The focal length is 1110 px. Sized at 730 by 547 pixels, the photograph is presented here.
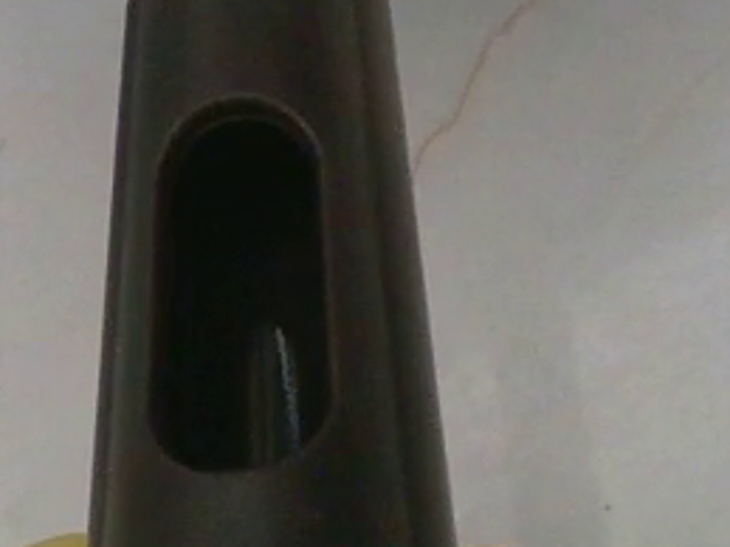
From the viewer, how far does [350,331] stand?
72mm

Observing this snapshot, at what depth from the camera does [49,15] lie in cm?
24.9

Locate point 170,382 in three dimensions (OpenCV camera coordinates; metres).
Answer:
(-0.013, 0.007, 0.073)

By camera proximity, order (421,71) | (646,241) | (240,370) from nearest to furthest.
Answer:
(240,370), (646,241), (421,71)

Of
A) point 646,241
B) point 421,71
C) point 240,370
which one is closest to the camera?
point 240,370

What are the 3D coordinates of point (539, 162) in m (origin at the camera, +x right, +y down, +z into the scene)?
(0.032, -0.021, 0.208)

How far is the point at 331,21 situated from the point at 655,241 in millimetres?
127

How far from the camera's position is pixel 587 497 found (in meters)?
0.188

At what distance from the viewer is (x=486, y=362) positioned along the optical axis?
0.199 meters

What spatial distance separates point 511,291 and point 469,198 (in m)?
0.020

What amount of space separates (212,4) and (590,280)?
129 millimetres

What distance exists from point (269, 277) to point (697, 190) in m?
0.136

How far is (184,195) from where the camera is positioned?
0.078m

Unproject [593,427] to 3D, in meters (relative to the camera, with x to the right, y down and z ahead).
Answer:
(0.038, 0.025, 0.191)

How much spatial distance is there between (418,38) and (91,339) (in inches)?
3.52

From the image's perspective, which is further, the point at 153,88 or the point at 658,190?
the point at 658,190

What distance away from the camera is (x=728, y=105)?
202mm

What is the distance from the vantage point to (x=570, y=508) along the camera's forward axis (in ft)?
0.617

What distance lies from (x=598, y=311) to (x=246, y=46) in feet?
0.421

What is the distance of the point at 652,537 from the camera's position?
184mm

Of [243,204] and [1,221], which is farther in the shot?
[1,221]

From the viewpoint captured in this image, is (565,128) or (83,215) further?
(83,215)

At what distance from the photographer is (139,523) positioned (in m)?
0.067
